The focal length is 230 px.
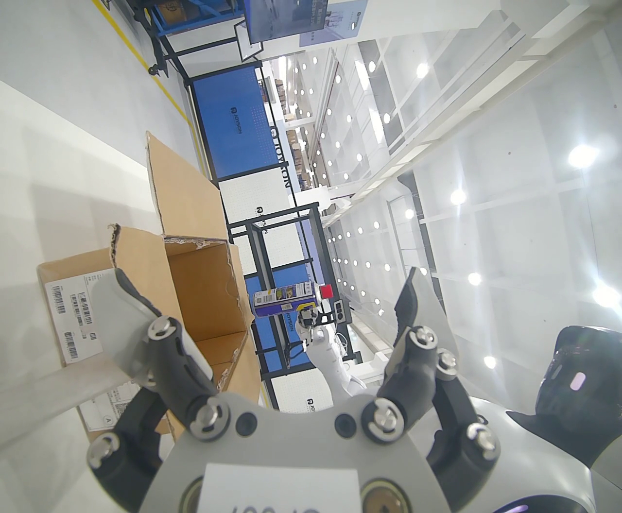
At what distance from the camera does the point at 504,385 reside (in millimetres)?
4234

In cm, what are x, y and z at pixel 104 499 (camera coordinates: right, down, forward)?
(-23.2, 28.7, 24.2)

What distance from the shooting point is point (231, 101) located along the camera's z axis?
328.2 cm

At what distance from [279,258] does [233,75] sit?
273.9 centimetres

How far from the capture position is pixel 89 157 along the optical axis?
0.37m

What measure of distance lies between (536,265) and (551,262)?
235 mm

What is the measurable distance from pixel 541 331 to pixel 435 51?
5.16 metres

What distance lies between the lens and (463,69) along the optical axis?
3746mm

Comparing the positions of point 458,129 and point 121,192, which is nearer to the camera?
point 121,192

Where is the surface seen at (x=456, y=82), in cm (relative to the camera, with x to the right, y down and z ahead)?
(288.8, -324.1, 397.3)

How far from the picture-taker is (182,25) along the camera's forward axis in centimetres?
241.0

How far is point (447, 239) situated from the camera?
16.476ft

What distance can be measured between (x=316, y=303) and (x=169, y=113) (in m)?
2.94

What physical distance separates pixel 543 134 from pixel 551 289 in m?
2.28

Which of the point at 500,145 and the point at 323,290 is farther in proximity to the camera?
the point at 500,145

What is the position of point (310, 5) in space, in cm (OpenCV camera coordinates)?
(12.8, -253.5, 213.0)

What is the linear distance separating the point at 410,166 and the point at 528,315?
12.611 ft

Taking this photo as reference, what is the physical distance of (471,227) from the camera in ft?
14.54

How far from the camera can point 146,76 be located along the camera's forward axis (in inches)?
81.96

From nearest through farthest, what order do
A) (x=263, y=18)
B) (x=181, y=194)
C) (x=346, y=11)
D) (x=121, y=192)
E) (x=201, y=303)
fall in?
(x=181, y=194) < (x=121, y=192) < (x=201, y=303) < (x=263, y=18) < (x=346, y=11)

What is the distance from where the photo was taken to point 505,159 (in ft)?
11.85

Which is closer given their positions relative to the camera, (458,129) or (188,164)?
(188,164)

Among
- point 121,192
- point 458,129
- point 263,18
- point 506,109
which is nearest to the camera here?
point 121,192
